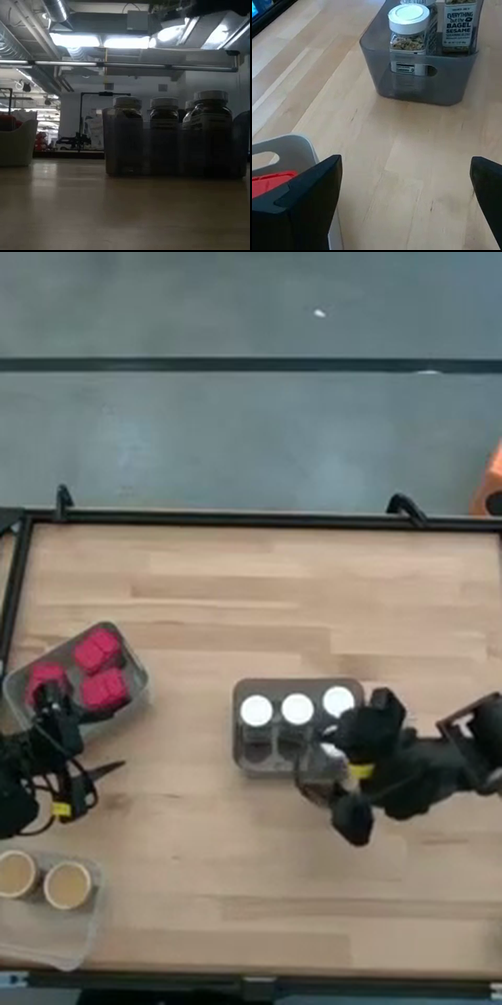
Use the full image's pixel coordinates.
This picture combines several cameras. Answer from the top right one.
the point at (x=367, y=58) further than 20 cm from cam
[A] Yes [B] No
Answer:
A
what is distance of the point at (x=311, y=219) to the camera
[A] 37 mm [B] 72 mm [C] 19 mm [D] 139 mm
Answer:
B
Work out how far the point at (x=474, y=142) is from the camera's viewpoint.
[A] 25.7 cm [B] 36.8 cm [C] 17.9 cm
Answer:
A
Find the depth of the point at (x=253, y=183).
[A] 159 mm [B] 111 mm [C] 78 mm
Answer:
A
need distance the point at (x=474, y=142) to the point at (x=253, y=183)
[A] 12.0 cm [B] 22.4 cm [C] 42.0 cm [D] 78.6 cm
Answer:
B
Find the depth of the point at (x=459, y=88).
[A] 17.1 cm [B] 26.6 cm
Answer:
B
